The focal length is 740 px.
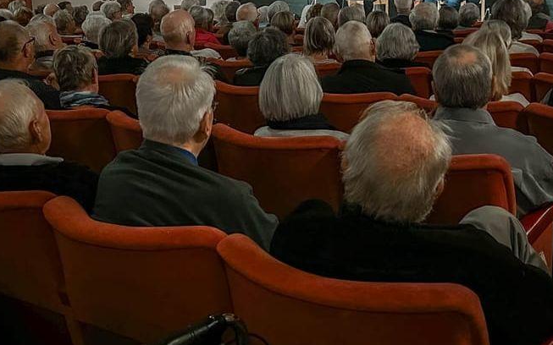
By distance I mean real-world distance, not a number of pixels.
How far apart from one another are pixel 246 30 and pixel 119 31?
3.63 feet

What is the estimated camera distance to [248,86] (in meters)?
3.48

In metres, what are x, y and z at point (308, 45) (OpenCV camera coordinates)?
(0.18, -0.72, 4.14)

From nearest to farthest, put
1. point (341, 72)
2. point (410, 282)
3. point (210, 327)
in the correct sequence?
1. point (210, 327)
2. point (410, 282)
3. point (341, 72)

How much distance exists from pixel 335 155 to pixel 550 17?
25.0 feet

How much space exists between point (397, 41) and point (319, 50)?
1.53 ft

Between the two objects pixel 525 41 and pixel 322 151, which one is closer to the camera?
pixel 322 151

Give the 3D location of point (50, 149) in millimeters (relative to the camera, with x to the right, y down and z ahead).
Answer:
(-966, -100, 3134)

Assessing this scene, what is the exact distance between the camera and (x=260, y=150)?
93.4 inches

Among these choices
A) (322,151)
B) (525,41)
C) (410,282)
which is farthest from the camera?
(525,41)

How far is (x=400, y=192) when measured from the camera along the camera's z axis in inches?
56.9

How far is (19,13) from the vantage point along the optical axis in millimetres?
6736

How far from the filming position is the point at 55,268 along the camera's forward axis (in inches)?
68.7

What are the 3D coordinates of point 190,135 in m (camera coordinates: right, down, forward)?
(-0.23, -0.10, 1.94)

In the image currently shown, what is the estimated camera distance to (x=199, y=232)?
1420 millimetres

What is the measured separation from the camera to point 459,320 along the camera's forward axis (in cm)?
117

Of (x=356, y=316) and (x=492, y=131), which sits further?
(x=492, y=131)

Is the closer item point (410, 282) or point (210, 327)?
point (210, 327)

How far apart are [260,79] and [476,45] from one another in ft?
3.96

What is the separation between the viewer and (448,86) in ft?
7.59

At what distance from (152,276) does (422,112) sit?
0.70 meters

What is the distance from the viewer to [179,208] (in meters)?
1.78

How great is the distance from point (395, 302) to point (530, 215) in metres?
1.17
